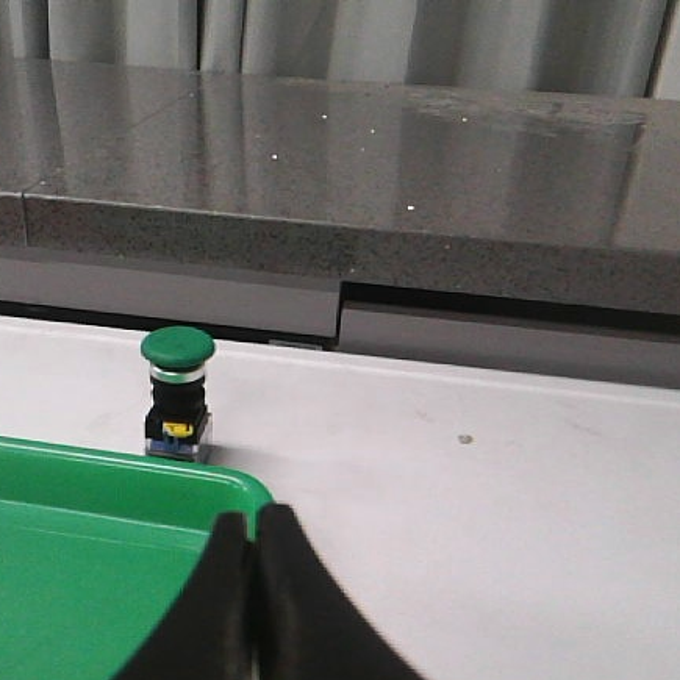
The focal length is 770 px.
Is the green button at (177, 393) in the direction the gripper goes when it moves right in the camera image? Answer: no
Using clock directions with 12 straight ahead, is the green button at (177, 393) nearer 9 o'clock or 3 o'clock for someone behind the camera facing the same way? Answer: 9 o'clock
